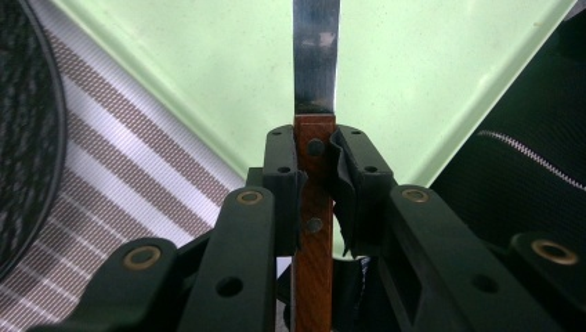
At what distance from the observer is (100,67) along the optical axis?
0.153 m

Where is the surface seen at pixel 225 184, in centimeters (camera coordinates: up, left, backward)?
(-1.1, 4.0, -17.8)

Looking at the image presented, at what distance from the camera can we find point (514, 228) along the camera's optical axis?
236mm

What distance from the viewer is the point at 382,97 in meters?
0.203

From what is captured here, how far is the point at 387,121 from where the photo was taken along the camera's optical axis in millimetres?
206

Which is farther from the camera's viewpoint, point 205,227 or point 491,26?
point 491,26

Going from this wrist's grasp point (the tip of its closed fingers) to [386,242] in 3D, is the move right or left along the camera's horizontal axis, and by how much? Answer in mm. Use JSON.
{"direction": "right", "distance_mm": 20}

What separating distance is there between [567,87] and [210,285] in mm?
328

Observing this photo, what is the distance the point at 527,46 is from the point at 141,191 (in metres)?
0.299

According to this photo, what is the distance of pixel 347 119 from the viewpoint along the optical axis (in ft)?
0.643

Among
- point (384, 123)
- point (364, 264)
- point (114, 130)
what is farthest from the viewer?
point (364, 264)

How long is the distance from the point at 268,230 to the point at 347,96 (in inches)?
5.81

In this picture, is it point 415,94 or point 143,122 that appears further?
point 415,94

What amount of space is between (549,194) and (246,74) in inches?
9.62

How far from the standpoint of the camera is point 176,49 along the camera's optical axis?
0.522 ft

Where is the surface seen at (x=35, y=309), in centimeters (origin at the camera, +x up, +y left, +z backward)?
(-7.2, 13.0, -15.1)

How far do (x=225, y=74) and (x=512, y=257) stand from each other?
152 millimetres

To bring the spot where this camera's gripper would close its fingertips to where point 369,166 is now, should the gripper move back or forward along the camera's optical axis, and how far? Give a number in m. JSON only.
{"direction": "back", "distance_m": 0.023}

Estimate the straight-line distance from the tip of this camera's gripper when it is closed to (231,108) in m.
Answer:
0.080

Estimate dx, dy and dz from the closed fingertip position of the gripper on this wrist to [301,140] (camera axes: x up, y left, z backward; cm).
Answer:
(0.4, 0.2, 0.8)

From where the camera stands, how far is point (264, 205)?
0.241 feet

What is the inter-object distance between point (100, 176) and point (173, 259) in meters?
0.124

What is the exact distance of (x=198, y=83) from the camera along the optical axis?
0.538 feet

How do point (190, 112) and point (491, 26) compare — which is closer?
point (190, 112)

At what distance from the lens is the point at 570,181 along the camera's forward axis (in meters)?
0.229

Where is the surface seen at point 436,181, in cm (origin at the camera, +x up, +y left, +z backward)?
(-1.2, -11.4, -23.8)

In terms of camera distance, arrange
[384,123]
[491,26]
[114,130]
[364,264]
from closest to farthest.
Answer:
[114,130], [384,123], [491,26], [364,264]
